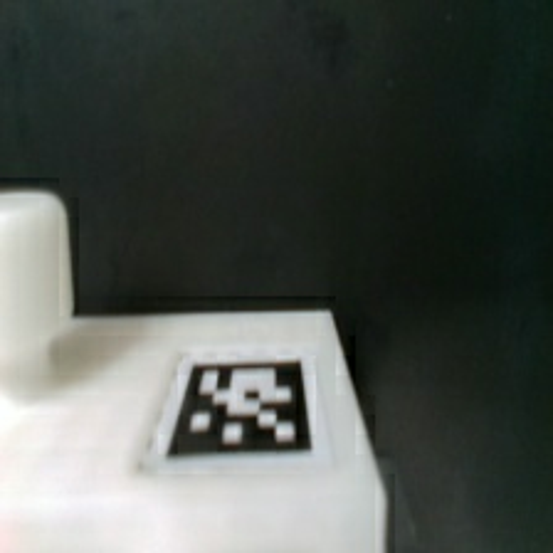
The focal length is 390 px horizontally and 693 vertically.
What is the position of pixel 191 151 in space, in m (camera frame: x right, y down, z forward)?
(-0.022, -0.017, 0.097)

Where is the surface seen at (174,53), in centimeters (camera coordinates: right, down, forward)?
(-2.5, -3.0, 9.4)

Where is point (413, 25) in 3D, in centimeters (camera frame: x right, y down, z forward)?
(3.1, -3.3, 9.2)

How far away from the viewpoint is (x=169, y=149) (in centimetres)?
9.7

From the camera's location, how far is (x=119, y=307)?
10.3cm

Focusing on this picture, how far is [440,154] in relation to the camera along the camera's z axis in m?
0.096

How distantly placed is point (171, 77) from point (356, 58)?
0.045 metres

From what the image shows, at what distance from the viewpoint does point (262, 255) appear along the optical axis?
3.94 inches

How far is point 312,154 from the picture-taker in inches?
3.80

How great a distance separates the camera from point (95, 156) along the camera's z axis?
97 millimetres

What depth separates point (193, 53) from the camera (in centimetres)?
9.4

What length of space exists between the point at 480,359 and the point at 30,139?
4.68 inches

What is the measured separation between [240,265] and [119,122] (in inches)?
1.40

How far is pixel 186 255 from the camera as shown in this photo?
100 mm

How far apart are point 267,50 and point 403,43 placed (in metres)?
0.032

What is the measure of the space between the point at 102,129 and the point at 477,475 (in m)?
0.111

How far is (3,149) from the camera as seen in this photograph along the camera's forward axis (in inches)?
3.84
